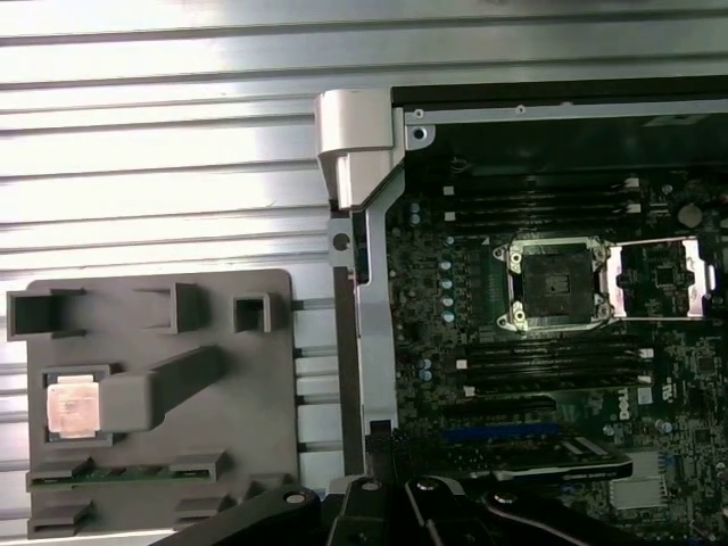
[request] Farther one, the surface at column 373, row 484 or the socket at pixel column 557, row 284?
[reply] socket at pixel column 557, row 284
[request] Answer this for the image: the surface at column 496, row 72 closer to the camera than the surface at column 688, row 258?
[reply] No
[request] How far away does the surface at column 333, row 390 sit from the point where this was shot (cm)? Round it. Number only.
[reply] 38
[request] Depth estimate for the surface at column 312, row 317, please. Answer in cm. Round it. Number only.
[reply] 38
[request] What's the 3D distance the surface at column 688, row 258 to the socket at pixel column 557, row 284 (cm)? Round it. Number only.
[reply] 9
